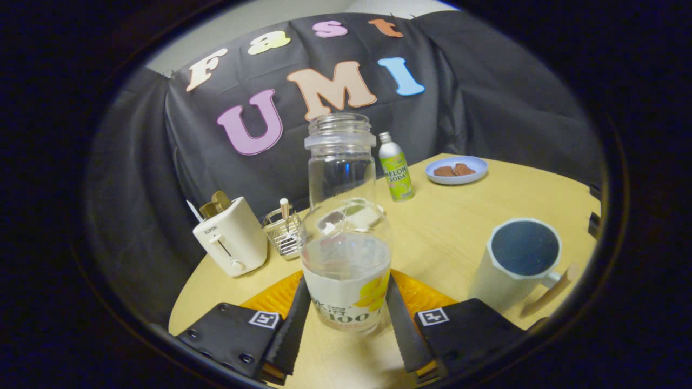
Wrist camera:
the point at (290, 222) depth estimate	36.7 centimetres.
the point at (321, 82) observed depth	60.6 centimetres.
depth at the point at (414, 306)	8.4 centimetres.
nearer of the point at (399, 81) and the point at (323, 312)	The point at (323, 312).
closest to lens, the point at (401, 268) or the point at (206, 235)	The point at (401, 268).
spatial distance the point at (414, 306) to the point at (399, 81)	96.7 centimetres.
